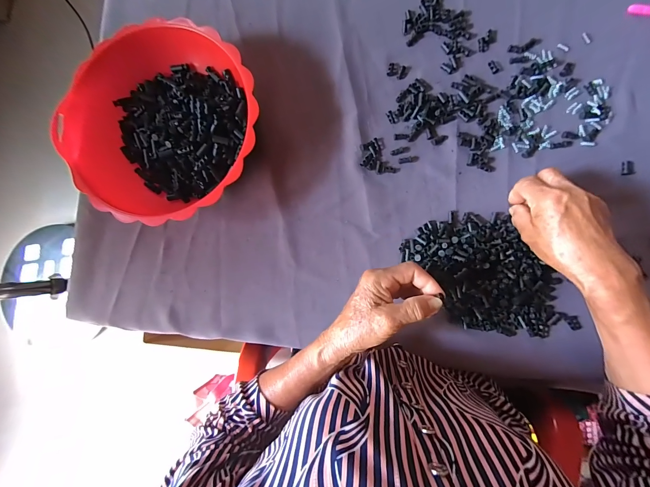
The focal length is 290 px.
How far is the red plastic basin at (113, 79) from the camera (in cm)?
36.8
